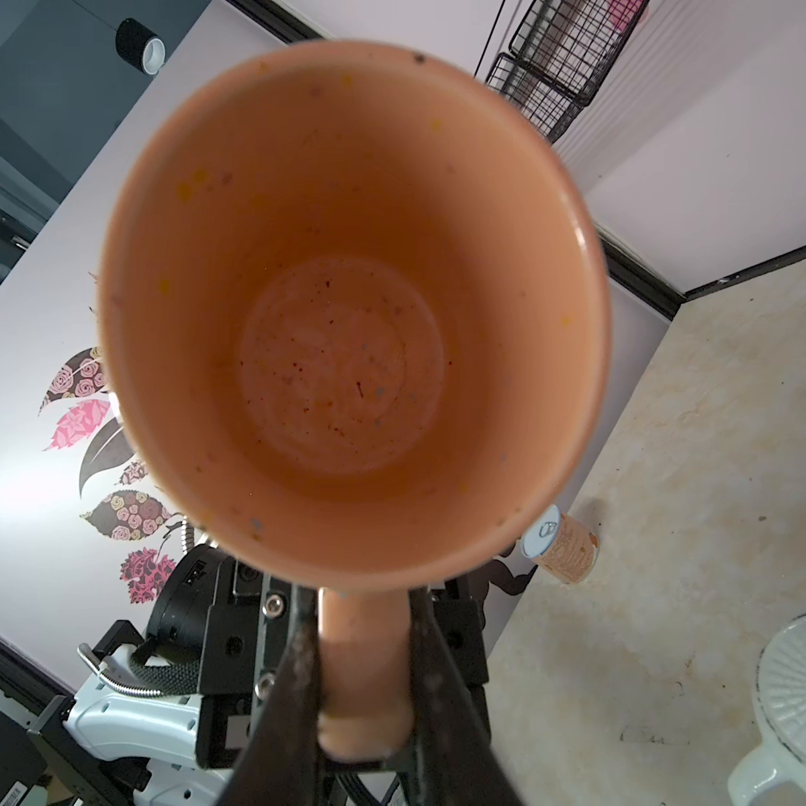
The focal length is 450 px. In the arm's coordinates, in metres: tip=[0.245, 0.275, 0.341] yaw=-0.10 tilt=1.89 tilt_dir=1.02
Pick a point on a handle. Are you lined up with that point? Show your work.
Handle: pixel (361, 687)
Spot straight below the gripper: right of the image
Error right in the image ≈ -0.001 m
Error up in the image ≈ -0.013 m
Image right, in the arm's axes = (cos(yaw), sin(yaw)) = (cos(-0.10), sin(-0.10)) = (0.995, -0.100)
Image up, in the arm's axes = (-sin(yaw), cos(yaw)) = (0.100, 0.995)
Move = error right × image right + error up × image up = -0.001 × (0.995, -0.100) + (-0.013) × (0.100, 0.995) = (-0.002, -0.013) m
Goal = tip + move = (0.245, 0.275) + (-0.002, -0.013) = (0.243, 0.262) m
Length of the move = √((-0.002)² + (-0.013)²) = 0.013 m
Lined up (within 0.02 m)? 0.013 < 0.02, so yes
